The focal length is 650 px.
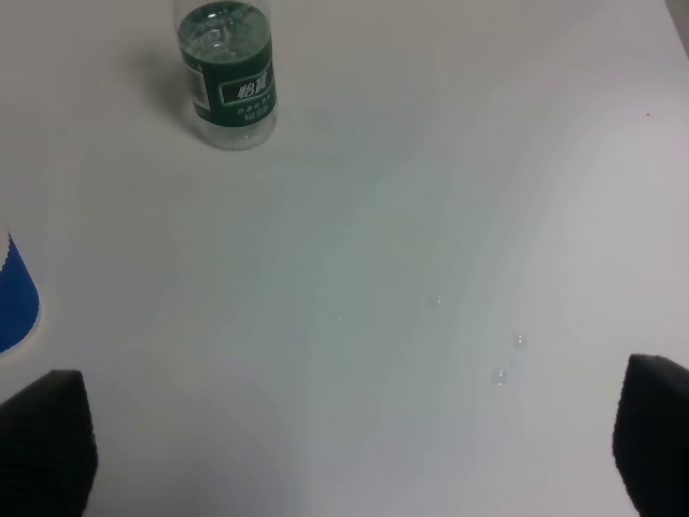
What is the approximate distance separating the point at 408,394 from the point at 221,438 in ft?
0.33

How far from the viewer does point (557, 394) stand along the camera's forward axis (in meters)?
0.36

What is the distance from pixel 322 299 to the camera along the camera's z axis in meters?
0.39

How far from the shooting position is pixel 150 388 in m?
0.35

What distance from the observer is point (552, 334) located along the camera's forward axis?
1.236ft

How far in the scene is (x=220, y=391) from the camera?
35.2cm

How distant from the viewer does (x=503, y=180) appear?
443 millimetres

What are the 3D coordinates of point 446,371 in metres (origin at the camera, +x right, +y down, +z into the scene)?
(0.055, 0.061, 0.362)

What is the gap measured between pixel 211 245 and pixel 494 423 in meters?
0.20

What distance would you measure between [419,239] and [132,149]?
0.677ft

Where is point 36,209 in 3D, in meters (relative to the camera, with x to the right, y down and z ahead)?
(-0.198, -0.032, 0.421)

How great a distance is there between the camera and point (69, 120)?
0.47 meters

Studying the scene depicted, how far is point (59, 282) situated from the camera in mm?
390

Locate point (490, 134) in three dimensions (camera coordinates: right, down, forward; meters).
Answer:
(0.102, -0.089, 0.467)

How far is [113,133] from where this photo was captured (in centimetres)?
46.1

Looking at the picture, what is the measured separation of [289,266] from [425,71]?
0.674ft

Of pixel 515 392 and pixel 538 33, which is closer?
pixel 515 392

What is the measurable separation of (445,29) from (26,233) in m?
0.35

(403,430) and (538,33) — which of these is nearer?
(403,430)

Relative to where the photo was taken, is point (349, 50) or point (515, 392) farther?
point (349, 50)

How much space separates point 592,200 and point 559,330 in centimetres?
10.4
